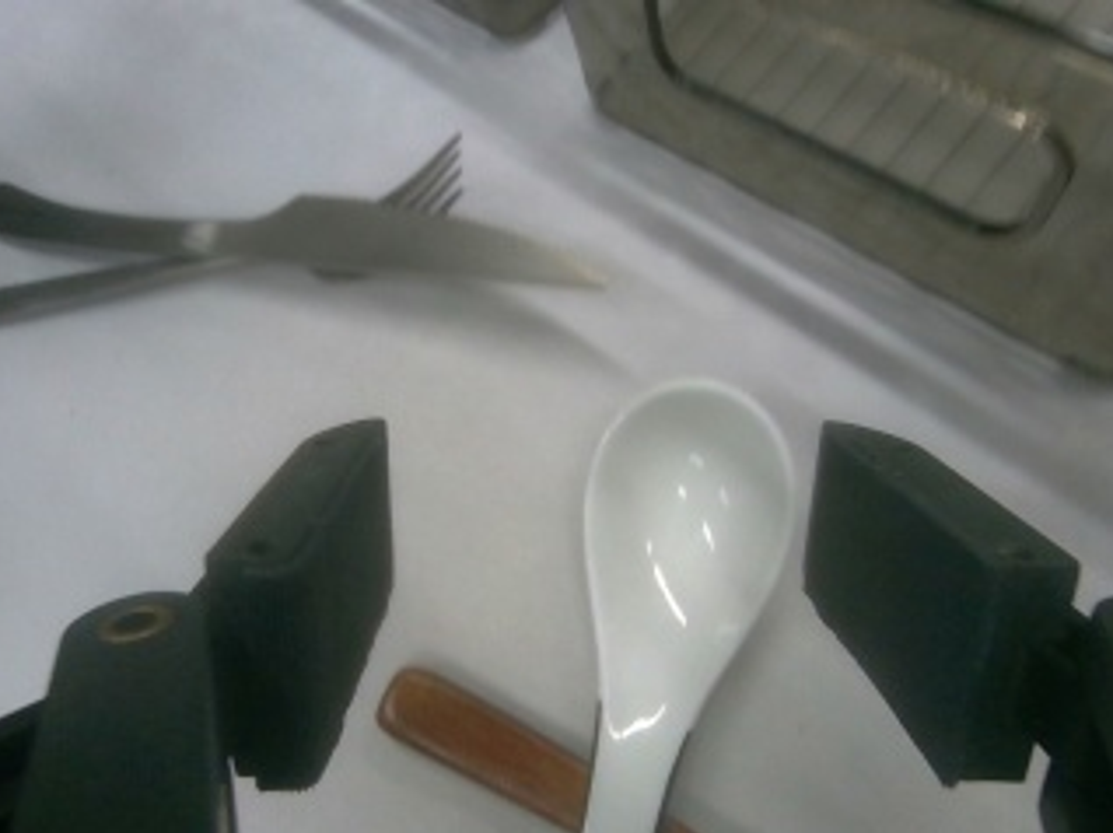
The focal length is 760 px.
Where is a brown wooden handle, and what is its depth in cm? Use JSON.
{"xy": [435, 715], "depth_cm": 16.2}
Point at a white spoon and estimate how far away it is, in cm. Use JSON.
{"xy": [687, 498], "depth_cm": 15.9}
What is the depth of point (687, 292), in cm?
18.8
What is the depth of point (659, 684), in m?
0.15
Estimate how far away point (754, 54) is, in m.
0.15
